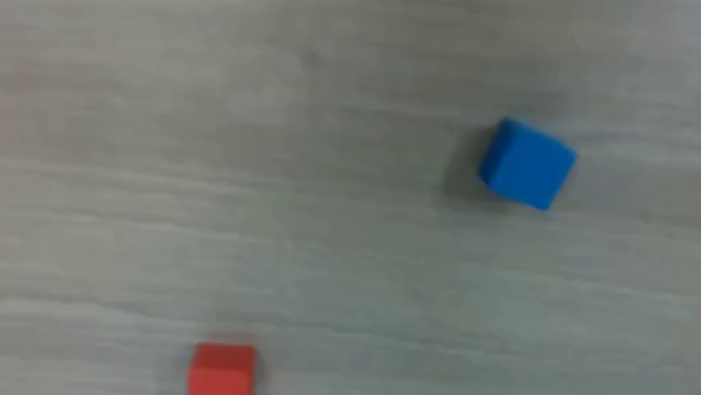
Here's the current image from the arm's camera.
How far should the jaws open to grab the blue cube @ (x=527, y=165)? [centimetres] About 3.2 cm.
